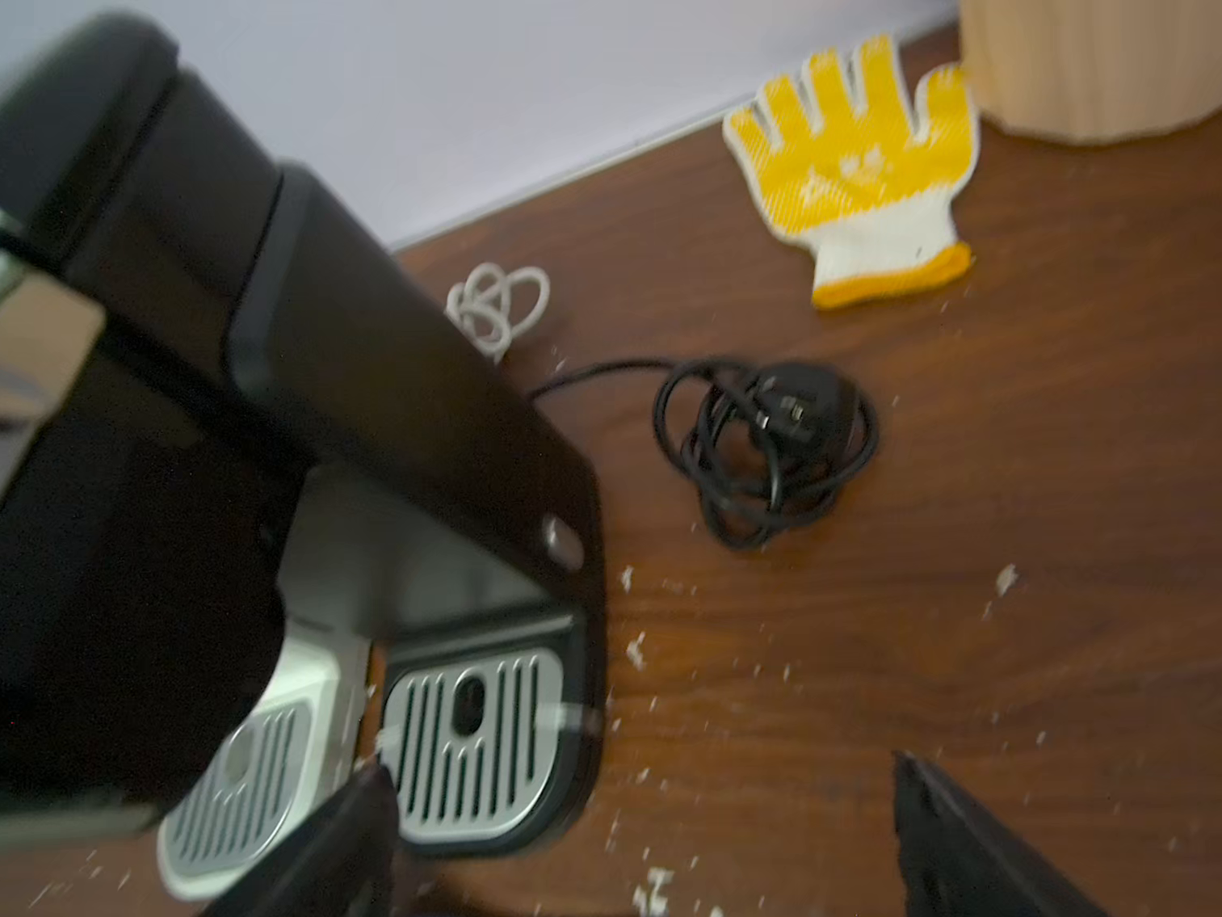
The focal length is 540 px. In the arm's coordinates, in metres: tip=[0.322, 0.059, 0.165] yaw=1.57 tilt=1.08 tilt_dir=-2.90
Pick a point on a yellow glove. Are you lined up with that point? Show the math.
Yellow glove: pixel (858, 173)
Where the gripper would land if lowered straight down: (783, 831)
Error right in the picture ≈ 0.095 m
Error up in the picture ≈ 0.323 m
Picture right, in the arm's axes = (cos(yaw), sin(yaw)) = (cos(1.57), sin(1.57)) = (0.001, 1.000)
Picture up, in the arm's axes = (-sin(yaw), cos(yaw)) = (-1.000, 0.001)
Move = error right × picture right + error up × picture up = 0.095 × (0.001, 1.000) + 0.323 × (-1.000, 0.001) = (-0.323, 0.095) m
New position = tip + move = (0.322, 0.059) + (-0.323, 0.095) = (-0.001, 0.154) m
Length of the move = √((-0.323)² + 0.095²) = 0.337 m
Lined up (within 0.02 m)? 0.337 ≥ 0.02, so no
